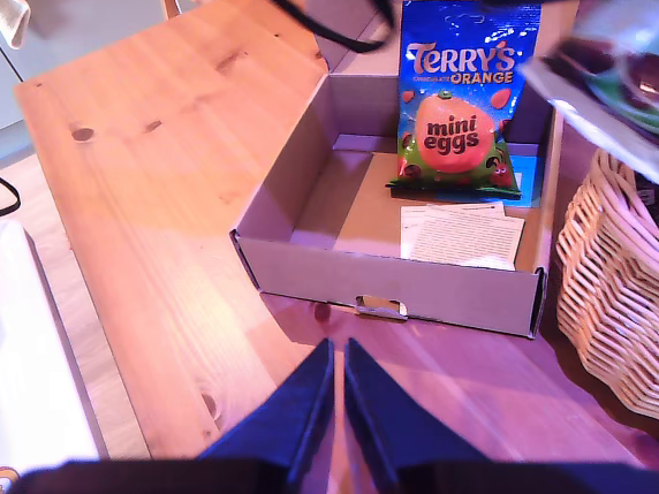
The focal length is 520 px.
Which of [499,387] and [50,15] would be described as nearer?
[499,387]

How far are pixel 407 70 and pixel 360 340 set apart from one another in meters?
0.208

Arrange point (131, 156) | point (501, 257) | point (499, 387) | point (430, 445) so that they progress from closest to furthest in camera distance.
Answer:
point (430, 445)
point (499, 387)
point (501, 257)
point (131, 156)

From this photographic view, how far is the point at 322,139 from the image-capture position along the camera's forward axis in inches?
18.53

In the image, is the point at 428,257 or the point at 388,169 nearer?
the point at 428,257

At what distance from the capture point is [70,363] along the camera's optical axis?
1.276ft

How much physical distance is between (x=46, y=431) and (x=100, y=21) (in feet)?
5.090

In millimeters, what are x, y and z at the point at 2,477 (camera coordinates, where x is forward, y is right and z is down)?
(332, -208, 147)

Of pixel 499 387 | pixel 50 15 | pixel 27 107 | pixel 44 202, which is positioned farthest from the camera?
pixel 44 202

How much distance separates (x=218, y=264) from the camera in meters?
0.428

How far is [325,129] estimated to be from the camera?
1.561 ft

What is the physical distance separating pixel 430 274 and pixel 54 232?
1.577 m

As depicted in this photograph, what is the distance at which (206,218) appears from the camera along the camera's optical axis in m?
0.469

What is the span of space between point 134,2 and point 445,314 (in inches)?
63.29

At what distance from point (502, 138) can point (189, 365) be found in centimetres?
29.6

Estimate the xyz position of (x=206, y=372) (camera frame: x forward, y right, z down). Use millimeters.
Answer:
(361, -85, 87)

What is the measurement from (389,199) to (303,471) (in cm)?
37.3

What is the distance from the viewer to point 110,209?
1.645ft

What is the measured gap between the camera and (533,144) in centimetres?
45.7

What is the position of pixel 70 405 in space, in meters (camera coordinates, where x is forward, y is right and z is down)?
(0.360, -0.178, 0.109)

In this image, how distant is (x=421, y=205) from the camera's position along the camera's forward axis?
43.3 centimetres

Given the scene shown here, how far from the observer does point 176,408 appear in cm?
34.7

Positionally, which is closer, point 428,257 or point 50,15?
point 428,257
